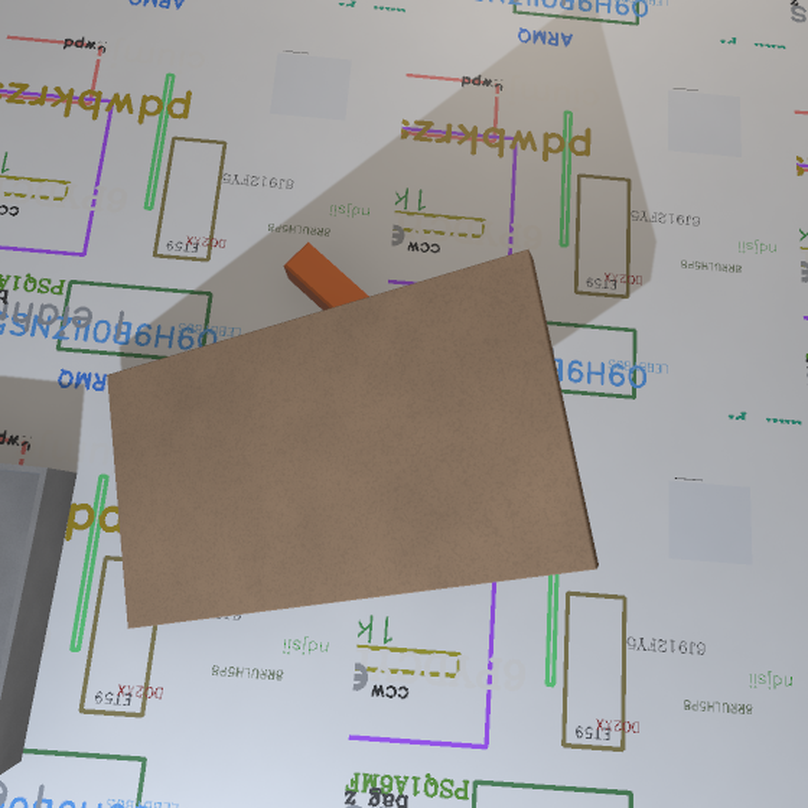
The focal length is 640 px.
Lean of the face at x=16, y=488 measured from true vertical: 90 degrees
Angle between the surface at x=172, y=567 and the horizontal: 23 degrees
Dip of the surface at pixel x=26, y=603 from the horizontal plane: 89 degrees
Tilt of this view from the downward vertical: 11 degrees
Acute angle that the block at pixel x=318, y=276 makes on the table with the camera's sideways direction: 43 degrees
